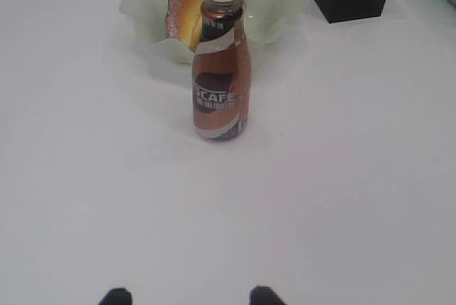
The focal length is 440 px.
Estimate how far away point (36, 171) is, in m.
0.46
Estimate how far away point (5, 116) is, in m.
0.51
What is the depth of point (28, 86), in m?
0.54
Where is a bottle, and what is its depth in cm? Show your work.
Position in the image: (221, 65)
Edge pixels: (193, 70), (250, 70)
Size in the image = 250 - 193 = 57 px
True size ≈ 5.3 cm
Distance = focal length × true size / size in the image = 440 × 5.3 / 57 = 40.9 cm
